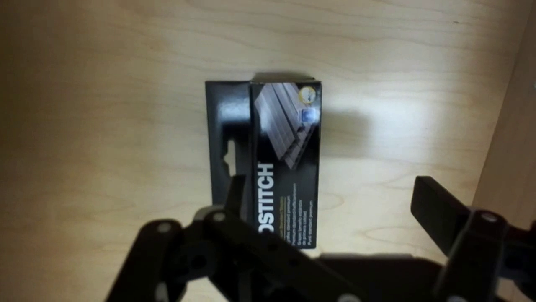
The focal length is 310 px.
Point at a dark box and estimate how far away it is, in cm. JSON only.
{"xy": [274, 133], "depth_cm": 18.9}
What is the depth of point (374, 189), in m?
0.226
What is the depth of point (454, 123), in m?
0.212
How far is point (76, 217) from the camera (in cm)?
22.8
